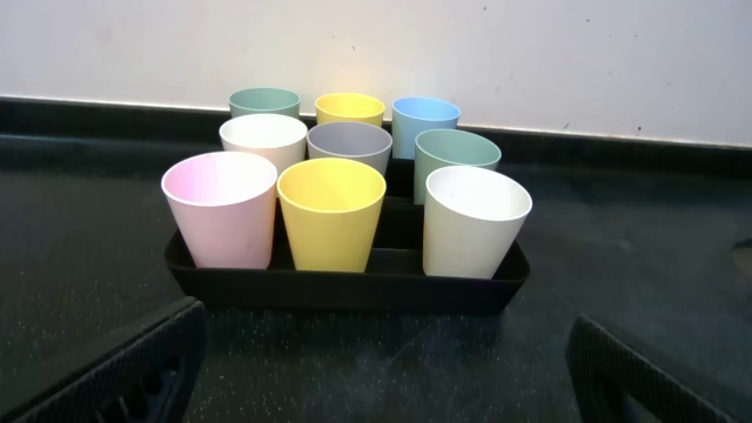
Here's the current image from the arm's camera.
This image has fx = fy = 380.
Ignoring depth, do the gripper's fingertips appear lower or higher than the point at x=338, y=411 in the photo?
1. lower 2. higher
2. higher
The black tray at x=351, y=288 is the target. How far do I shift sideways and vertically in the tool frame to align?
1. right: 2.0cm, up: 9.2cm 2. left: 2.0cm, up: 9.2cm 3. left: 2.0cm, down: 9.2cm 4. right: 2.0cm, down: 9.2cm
3. left: 2.0cm, down: 9.2cm
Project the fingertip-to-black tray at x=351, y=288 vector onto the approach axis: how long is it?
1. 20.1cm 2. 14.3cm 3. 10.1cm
2. 14.3cm
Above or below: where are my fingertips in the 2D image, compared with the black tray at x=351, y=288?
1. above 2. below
2. below
